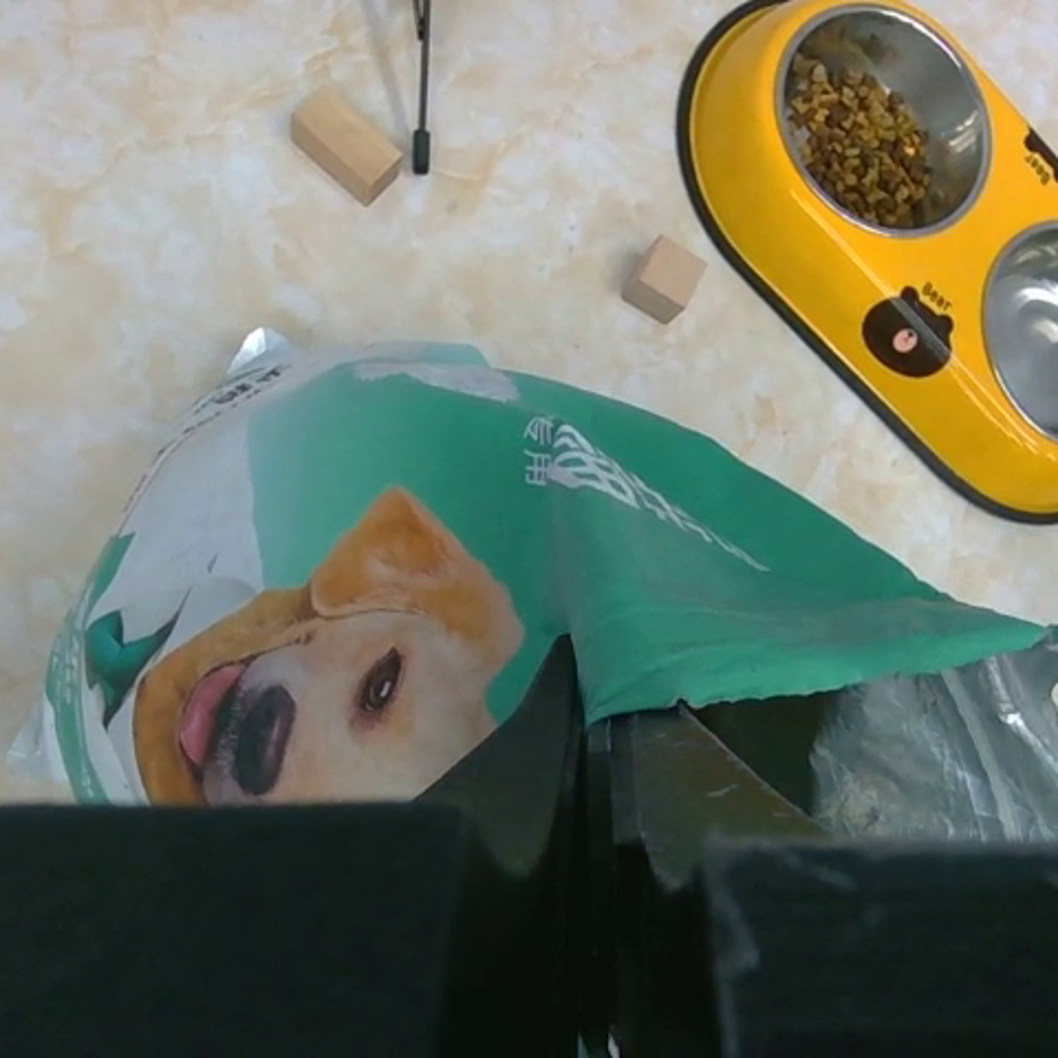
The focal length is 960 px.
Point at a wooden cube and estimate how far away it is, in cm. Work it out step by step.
Location: (338, 137)
Endpoints: (300, 104), (389, 183)
Size in the image = √((389 - 300)² + (183 - 104)²) = 119 px
Actual size ≈ 5.6 cm
Depth = focal length · actual size / size in the image = 960 · 5.6 / 119 = 45.2 cm
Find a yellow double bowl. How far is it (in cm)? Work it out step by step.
Location: (988, 314)
Endpoints: (820, 352), (1040, 141)
Size in the image = √((1040 - 820)² + (352 - 141)²) = 305 px
Actual size ≈ 18.6 cm
Depth = focal length · actual size / size in the image = 960 · 18.6 / 305 = 58.5 cm
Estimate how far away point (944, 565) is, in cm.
56.8
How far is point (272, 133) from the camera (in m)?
0.479
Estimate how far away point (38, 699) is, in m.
0.417
